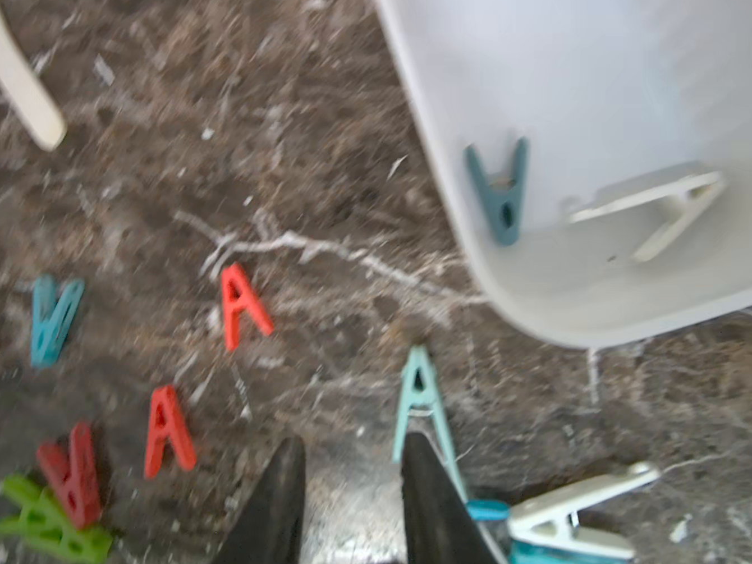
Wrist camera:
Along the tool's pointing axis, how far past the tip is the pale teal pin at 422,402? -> 9.1 centimetres
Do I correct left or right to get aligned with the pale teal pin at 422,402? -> Right
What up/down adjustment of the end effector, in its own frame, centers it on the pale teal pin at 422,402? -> Down: 8.4 centimetres
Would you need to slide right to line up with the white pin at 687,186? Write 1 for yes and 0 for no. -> 1
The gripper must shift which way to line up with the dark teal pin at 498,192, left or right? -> Right
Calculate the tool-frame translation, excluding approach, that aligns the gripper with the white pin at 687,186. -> Right: 17.7 centimetres, up: 2.3 centimetres
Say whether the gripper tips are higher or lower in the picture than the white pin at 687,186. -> Lower
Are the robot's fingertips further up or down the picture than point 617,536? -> Up
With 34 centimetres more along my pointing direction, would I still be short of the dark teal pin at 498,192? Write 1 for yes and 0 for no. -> 0
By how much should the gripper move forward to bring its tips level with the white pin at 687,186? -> 13.1 centimetres
